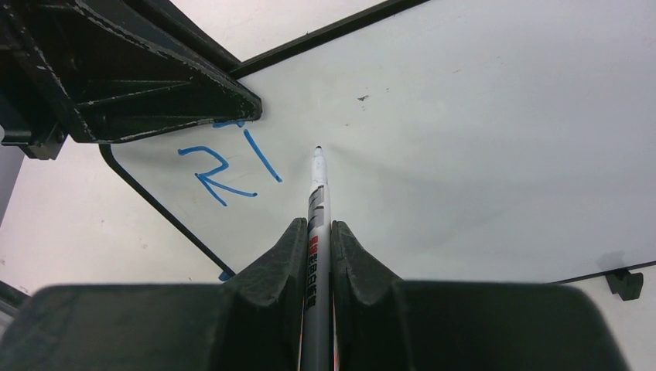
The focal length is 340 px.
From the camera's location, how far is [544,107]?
19.2 cm

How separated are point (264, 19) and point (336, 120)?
0.343 m

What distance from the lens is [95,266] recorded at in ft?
1.604

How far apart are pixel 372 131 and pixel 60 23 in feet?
0.483

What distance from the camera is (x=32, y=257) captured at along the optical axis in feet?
1.718

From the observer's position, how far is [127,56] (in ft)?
0.446

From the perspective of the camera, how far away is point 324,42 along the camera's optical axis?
16.1cm

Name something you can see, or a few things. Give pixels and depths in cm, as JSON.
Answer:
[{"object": "whiteboard", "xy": [465, 139], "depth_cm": 20.3}, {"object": "marker", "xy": [316, 193], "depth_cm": 15.2}]

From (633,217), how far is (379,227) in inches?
8.40

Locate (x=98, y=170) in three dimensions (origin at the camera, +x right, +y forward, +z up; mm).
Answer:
(-347, 508, 22)

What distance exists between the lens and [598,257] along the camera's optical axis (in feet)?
0.985

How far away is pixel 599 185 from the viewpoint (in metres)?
0.241

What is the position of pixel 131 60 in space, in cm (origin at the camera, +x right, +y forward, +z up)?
(-8.0, 13.8, 5.2)

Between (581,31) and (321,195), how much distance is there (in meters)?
0.152

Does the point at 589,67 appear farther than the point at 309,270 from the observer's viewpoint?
Yes

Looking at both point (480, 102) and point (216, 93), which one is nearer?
point (216, 93)

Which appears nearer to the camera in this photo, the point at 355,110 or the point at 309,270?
the point at 309,270

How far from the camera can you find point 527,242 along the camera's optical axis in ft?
0.920
